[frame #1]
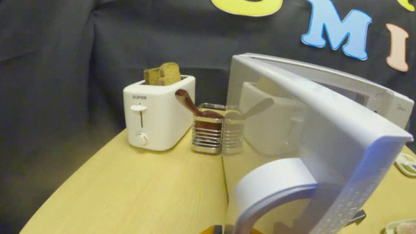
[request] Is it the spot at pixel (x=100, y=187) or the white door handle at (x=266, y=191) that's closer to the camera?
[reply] the white door handle at (x=266, y=191)
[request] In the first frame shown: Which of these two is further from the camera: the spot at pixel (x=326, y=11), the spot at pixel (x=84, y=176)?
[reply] the spot at pixel (x=326, y=11)
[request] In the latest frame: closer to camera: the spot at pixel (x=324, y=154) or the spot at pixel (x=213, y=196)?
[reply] the spot at pixel (x=324, y=154)
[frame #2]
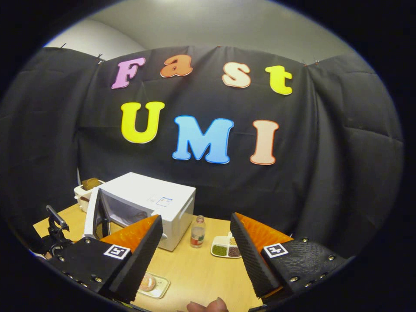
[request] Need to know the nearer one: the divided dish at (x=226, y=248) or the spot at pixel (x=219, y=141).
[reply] the divided dish at (x=226, y=248)
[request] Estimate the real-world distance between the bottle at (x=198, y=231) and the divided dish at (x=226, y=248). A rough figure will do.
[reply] 7 inches
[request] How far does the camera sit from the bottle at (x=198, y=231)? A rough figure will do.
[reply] 19 inches
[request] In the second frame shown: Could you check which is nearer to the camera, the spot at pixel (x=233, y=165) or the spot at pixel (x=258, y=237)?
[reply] the spot at pixel (x=258, y=237)
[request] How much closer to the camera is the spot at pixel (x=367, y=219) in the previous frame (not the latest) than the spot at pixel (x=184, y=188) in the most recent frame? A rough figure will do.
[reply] 14 inches
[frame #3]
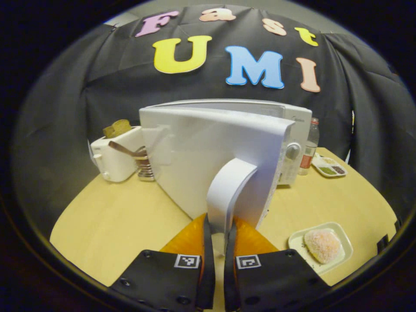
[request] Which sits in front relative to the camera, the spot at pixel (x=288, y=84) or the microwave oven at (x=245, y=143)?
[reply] the microwave oven at (x=245, y=143)
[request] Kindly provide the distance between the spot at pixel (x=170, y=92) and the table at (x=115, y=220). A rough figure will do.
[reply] 29 inches
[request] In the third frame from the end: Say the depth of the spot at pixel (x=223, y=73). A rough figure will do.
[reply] 32 inches
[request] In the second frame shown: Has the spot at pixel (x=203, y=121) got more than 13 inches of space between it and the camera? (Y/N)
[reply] Y
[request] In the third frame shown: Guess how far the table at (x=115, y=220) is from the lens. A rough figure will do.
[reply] 10 inches
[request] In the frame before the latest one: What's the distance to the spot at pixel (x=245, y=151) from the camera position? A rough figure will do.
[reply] 30 inches
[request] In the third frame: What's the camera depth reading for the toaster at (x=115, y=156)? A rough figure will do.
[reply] 16 inches
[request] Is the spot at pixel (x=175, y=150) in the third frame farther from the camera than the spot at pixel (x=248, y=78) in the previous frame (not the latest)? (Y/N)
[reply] N
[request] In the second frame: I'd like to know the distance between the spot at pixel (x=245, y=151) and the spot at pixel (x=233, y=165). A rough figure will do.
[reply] 4 inches
